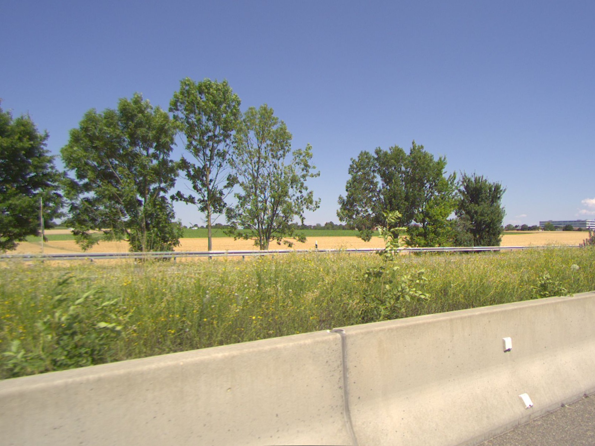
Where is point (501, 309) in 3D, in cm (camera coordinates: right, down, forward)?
(176, 71, 308)

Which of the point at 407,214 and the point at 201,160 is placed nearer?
the point at 201,160

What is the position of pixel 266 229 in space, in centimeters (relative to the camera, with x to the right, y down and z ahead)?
(-221, 48, 2661)

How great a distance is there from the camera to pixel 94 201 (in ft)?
72.0

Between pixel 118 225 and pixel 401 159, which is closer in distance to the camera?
pixel 118 225

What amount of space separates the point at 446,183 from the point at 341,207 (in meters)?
12.0

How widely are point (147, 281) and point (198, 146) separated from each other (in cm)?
2407

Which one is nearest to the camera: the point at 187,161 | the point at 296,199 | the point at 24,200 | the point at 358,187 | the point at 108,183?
the point at 24,200

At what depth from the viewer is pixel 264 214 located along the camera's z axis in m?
27.4

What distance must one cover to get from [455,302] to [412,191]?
2970cm

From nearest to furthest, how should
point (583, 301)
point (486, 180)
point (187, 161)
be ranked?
point (583, 301)
point (187, 161)
point (486, 180)

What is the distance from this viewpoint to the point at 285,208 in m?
26.0

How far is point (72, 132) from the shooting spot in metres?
20.3

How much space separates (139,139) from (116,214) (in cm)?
496

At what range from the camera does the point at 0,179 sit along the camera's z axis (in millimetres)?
19345

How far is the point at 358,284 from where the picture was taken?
320 centimetres

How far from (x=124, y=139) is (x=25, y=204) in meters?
6.82

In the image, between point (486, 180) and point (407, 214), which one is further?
point (486, 180)

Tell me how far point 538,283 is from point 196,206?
24.3 m

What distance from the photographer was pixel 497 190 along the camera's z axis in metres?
38.7

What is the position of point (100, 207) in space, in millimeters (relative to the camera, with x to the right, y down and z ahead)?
(-11599, -896, 22052)

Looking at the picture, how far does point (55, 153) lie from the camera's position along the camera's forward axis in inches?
782

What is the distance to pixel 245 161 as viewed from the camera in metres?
28.0
